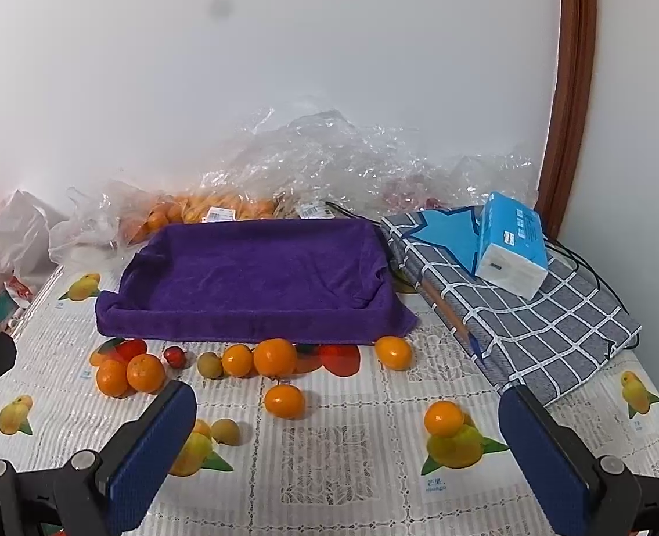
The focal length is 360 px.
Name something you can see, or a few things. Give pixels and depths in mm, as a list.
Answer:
- tissue pack [511,242]: 399 mm
- small red fruit [173,356]: 347 mm
- folded checked cloth [514,307]: 396 mm
- purple towel-lined tray [254,277]: 477 mm

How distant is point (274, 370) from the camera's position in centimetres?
32.8

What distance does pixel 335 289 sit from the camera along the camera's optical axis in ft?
1.477

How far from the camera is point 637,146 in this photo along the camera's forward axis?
40.6 centimetres

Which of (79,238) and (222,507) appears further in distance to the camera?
(79,238)

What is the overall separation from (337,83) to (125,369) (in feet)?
1.773

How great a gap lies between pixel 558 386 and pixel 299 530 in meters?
0.272

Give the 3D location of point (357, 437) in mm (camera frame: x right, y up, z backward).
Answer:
(24, -150, -291)

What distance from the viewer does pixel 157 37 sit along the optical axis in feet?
1.627

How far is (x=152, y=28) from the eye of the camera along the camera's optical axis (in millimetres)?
485

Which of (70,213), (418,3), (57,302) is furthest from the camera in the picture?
(70,213)

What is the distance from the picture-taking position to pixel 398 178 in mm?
606

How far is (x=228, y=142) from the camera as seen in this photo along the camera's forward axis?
612mm

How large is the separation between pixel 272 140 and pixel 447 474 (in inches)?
22.34

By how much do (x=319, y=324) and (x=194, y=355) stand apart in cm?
14.5

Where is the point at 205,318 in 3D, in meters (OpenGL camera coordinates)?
(-0.136, -0.054, -0.371)

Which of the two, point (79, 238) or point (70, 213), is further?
point (70, 213)

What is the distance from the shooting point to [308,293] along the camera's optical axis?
1.465 feet
